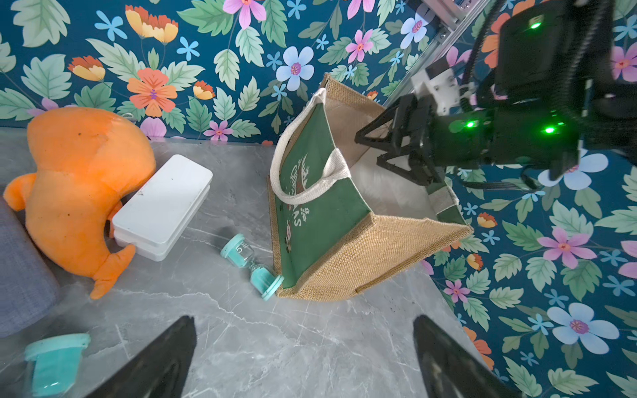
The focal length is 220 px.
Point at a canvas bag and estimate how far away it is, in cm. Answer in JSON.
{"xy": [341, 246], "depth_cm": 25.9}
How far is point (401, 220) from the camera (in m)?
0.23
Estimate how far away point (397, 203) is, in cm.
39.6
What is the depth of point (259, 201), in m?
0.46
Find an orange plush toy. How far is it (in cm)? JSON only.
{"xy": [91, 152], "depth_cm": 26.2}
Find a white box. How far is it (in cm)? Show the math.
Pixel: (151, 221)
Edge pixels: (134, 245), (191, 161)
Size in pixels = sqrt((191 - 134)^2 + (245 - 161)^2) = 102 px
Physical size: about 13.8 cm
Distance from the camera = focal length * physical size / size in pixels = 220 * 13.8 / 102 = 29.8 cm
